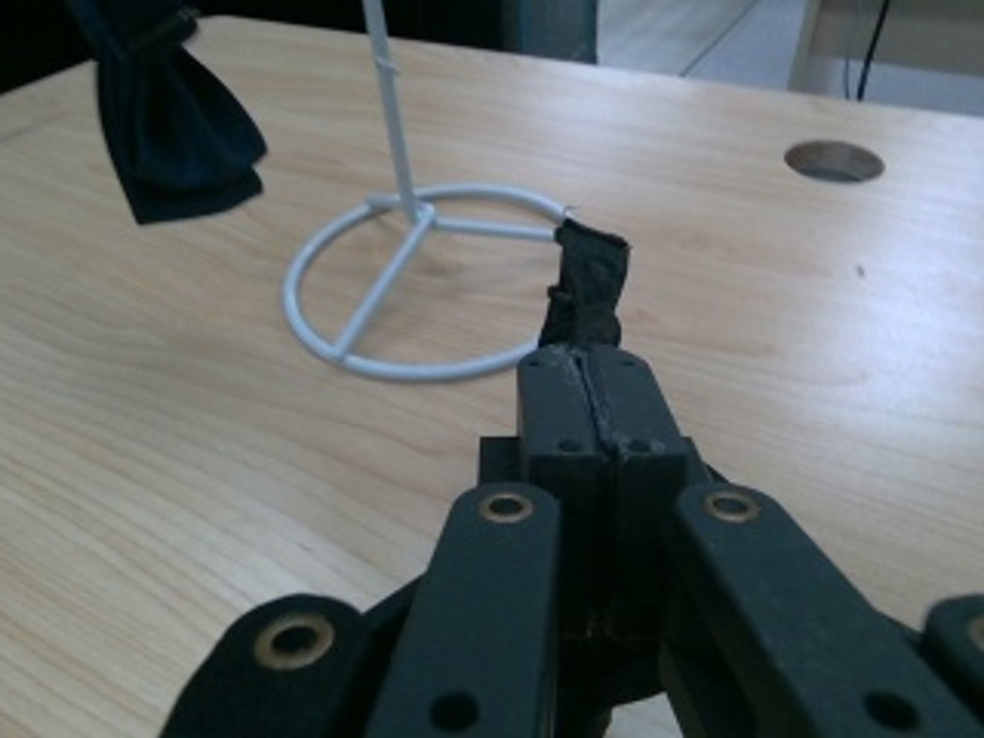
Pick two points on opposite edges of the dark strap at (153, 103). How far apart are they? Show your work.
True span ≈ 3.5 cm
Opposite edges: (102, 118), (223, 83)
Span in pixels = √((223 - 102)² + (118 - 83)²) = 126 px
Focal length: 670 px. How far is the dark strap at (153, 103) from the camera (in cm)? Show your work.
Depth = focal length · true span / span in pixels = 670 · 3.5 / 126 = 18.6 cm
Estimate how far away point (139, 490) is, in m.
0.21
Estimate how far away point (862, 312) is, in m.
0.26
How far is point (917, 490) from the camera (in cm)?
20.2
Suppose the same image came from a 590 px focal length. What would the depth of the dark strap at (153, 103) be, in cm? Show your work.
Depth = focal length · true span / span in pixels = 590 · 3.5 / 126 = 16.4 cm
